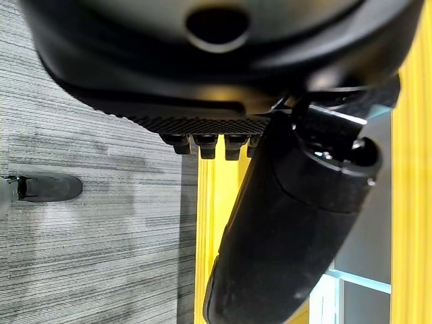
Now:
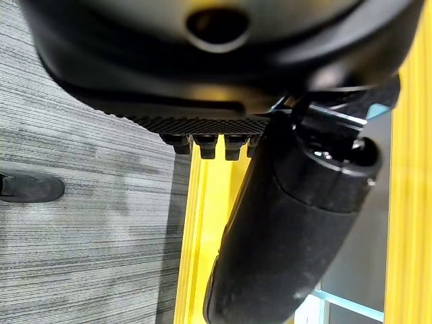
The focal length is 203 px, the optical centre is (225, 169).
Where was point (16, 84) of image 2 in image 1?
[27, 90]
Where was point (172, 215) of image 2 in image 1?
[184, 205]
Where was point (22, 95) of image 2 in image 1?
[34, 100]
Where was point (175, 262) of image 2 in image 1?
[191, 250]
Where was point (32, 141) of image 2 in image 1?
[48, 143]
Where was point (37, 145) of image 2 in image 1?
[53, 147]
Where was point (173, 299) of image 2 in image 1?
[192, 284]
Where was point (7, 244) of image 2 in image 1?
[36, 241]
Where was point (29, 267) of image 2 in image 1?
[58, 261]
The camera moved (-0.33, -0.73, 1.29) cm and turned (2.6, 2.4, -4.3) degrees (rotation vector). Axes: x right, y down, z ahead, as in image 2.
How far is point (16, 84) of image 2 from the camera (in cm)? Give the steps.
Match in image 1: (27, 90)
Lens distortion: small
With the camera's turn undone = (27, 90) rotated by (-2.6, -2.4, 4.3) degrees = (20, 82)
Shift in x = 20 − 16 = 4 px, too small to triangulate
Depth by eye ≈ 43.0 cm
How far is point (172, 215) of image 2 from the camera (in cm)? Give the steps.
Match in image 1: (184, 205)
Lens distortion: small
With the camera's turn undone = (184, 205) rotated by (-2.6, -2.4, 4.3) degrees = (172, 211)
Shift in y = 211 − 215 = -4 px, too small to triangulate
Depth by eye ≈ 63.0 cm
